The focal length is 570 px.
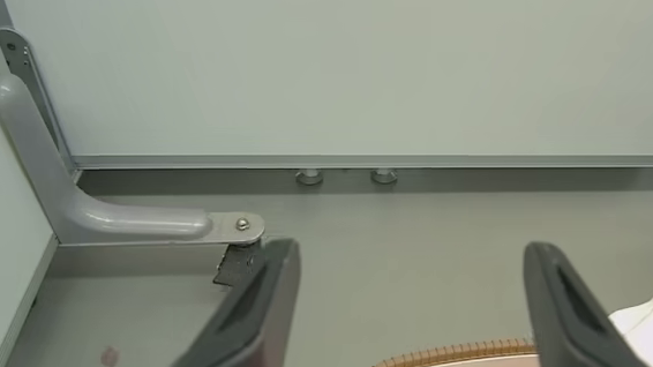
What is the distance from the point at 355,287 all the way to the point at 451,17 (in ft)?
1.043

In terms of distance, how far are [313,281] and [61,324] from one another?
0.270 m

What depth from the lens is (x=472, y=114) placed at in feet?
2.231

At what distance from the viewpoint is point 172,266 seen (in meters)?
0.676

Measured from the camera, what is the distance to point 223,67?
63.7 cm

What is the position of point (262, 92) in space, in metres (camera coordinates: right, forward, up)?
(-0.069, 0.658, 0.102)

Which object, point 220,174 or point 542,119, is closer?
point 542,119

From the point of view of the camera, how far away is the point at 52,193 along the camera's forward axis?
570mm

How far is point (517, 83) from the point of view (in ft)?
2.146

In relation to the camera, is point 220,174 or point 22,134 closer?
point 22,134

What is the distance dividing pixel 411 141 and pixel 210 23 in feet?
0.877

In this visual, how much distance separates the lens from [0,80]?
0.502 metres

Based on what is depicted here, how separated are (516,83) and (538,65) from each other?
3.2 cm

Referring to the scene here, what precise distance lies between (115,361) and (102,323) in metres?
0.054

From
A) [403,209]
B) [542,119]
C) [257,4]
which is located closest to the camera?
[257,4]

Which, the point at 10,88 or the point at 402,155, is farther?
the point at 402,155

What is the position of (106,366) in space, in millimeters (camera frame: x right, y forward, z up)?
(-219, 579, -184)

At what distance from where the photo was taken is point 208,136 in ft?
2.273

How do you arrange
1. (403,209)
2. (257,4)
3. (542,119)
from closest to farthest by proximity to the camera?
(257,4) < (542,119) < (403,209)

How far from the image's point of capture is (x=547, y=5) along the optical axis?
59.5 centimetres

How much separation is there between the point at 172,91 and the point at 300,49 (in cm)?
15.1

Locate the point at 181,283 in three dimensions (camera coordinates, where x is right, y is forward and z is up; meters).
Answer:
(-0.162, 0.659, -0.114)

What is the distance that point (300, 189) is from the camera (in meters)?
0.786
